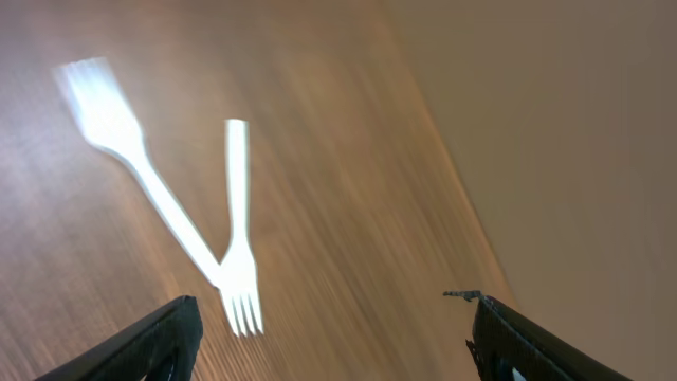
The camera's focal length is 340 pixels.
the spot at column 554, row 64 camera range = 34.6 centimetres
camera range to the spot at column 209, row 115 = 27.2 centimetres
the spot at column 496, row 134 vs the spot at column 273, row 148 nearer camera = The spot at column 273, row 148
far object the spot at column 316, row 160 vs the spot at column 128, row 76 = The spot at column 316, row 160
